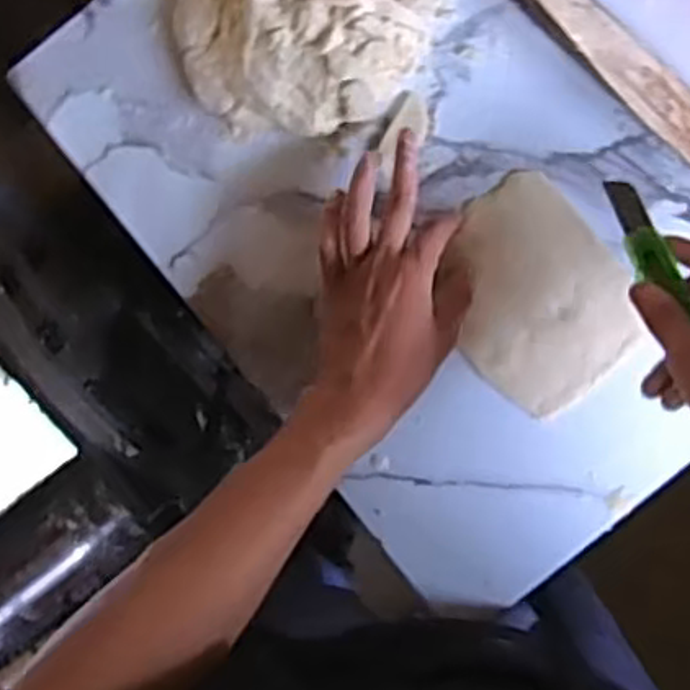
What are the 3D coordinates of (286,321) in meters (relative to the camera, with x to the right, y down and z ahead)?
(-0.038, -0.016, 0.652)

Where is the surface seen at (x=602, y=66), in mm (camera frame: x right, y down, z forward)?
(165, -178, 619)

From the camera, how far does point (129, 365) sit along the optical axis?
0.662 metres

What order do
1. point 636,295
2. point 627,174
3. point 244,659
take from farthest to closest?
point 627,174 → point 636,295 → point 244,659

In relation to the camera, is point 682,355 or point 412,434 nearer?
point 682,355

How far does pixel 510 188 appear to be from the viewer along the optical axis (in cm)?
64.6

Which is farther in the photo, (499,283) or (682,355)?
(499,283)

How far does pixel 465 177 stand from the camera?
649mm

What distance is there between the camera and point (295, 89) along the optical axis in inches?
24.26

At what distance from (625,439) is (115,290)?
0.352 meters

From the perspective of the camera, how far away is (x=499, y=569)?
2.158ft

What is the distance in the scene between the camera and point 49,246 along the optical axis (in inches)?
31.41

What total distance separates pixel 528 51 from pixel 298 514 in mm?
343

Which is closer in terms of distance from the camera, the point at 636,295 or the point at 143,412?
the point at 636,295

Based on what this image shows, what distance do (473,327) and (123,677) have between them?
12.45 inches

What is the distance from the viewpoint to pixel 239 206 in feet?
2.159

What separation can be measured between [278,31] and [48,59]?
0.173m

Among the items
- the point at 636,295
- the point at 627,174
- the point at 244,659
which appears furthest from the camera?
the point at 627,174

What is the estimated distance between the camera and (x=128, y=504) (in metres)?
0.652

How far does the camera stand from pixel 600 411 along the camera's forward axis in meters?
0.649

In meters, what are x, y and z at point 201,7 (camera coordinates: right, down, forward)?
(-0.092, -0.218, 0.628)

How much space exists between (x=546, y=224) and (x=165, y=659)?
14.20 inches

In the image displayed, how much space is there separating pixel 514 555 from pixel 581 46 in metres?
0.332
